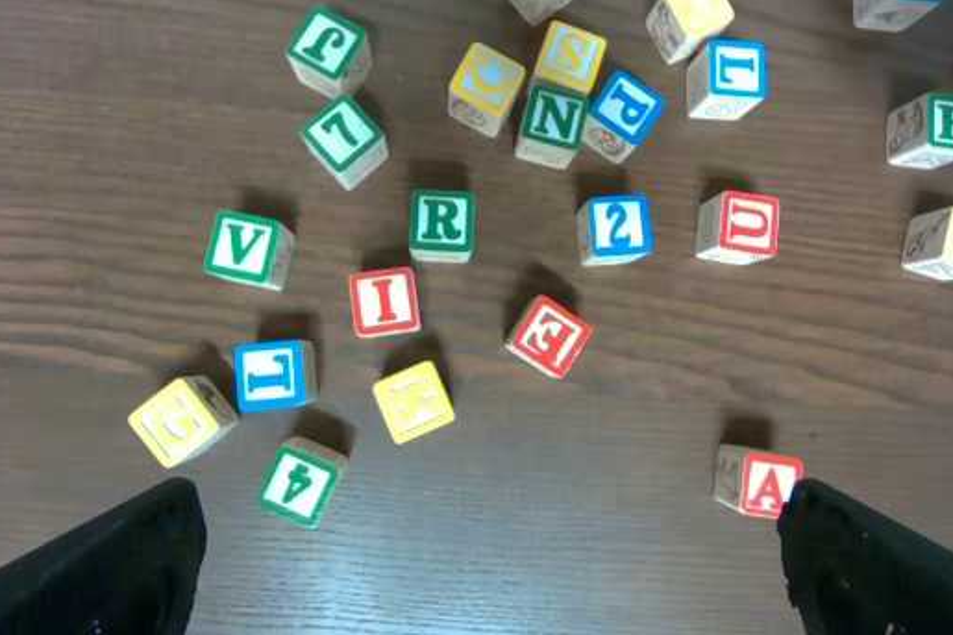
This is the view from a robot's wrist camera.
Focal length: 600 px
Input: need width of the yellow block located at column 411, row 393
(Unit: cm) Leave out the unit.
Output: 3.1
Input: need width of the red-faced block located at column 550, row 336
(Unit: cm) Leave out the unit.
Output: 3.3
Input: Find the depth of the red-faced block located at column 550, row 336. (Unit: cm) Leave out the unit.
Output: 28.7
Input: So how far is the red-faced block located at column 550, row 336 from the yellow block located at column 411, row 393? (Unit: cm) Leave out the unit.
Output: 7.0
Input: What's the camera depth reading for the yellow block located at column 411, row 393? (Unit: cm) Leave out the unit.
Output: 27.9
